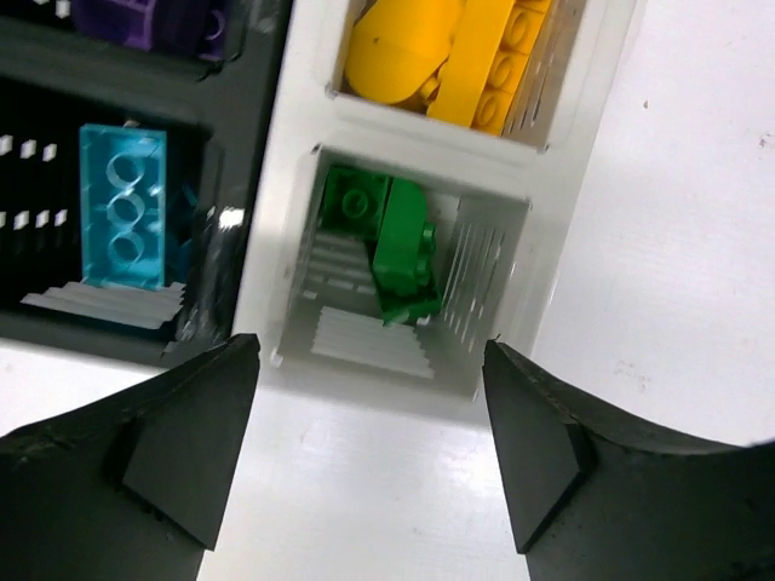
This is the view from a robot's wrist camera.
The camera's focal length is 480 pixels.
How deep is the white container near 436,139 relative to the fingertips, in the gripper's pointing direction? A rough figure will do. 6 centimetres.
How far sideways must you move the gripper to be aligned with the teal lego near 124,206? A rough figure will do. 10 centimetres left.
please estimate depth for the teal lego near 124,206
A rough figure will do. 19 centimetres.
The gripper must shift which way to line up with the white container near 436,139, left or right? Right.
